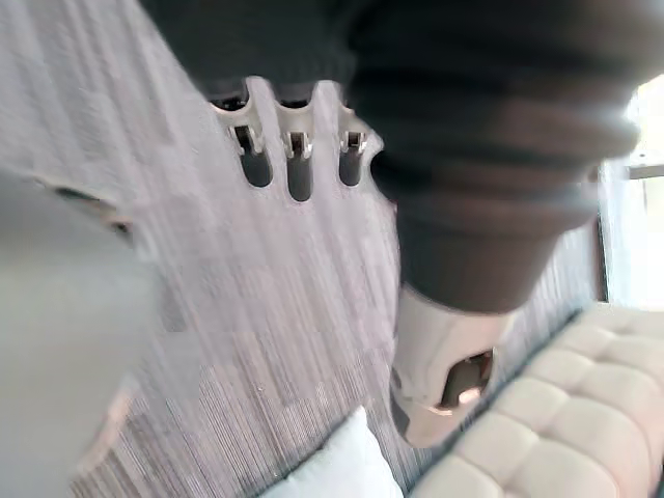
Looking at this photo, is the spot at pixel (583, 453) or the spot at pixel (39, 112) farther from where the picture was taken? the spot at pixel (583, 453)
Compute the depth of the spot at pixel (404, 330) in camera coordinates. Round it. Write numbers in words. nine centimetres
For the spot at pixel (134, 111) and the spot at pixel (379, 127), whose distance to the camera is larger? the spot at pixel (134, 111)
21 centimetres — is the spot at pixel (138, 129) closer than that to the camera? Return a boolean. false
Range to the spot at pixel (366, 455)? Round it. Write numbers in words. seventy-one centimetres
